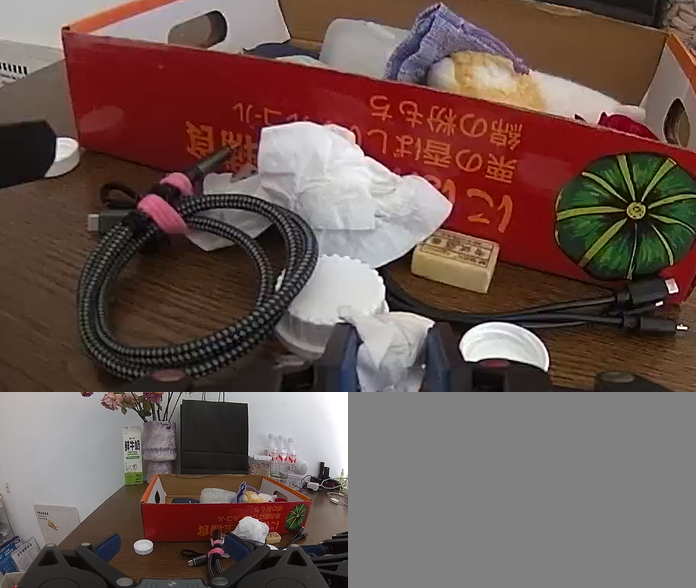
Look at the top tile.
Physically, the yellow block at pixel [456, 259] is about 3 centimetres in length.
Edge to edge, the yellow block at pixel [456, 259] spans 2 centimetres.
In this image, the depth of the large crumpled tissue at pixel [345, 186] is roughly 21 centimetres.
